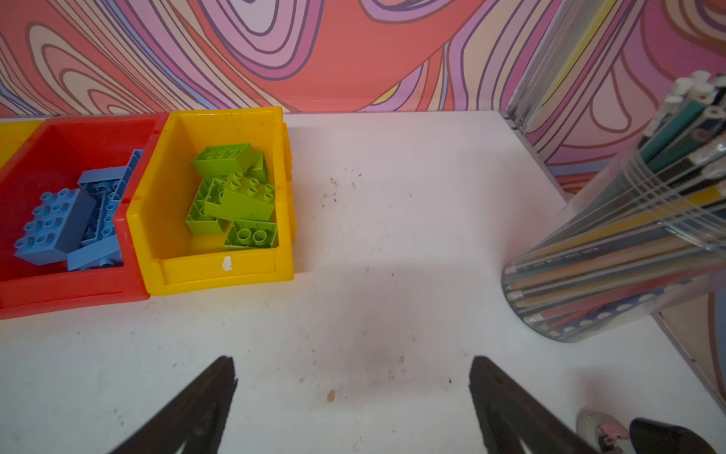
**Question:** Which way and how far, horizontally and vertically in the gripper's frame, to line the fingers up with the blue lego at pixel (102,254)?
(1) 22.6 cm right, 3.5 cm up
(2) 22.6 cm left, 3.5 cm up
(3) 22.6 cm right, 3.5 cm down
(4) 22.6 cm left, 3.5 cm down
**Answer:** (4)

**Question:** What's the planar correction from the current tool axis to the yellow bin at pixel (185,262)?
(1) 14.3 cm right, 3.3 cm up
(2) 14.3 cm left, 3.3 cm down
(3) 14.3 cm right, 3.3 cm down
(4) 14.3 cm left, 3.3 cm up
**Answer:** (2)

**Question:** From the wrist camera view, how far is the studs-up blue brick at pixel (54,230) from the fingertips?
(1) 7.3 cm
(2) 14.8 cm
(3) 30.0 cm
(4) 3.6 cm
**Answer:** (3)

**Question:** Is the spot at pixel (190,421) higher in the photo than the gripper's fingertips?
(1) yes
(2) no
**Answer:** (2)

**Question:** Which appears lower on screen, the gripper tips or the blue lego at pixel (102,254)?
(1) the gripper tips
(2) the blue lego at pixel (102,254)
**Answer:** (1)

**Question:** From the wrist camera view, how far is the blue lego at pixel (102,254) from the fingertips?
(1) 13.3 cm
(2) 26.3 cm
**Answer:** (2)

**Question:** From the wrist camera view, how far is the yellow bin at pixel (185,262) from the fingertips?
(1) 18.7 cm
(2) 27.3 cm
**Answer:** (1)

